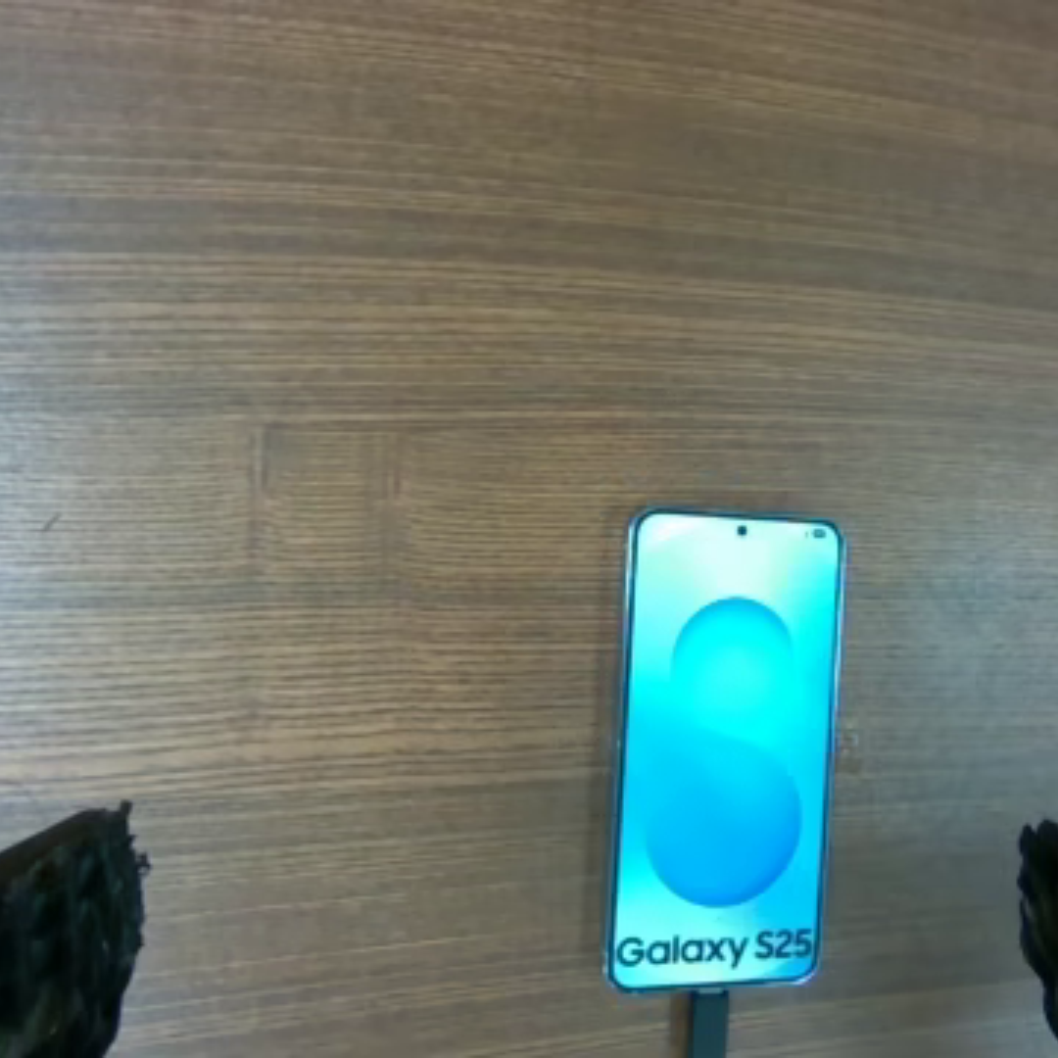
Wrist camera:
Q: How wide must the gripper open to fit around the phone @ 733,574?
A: ~2.7 inches
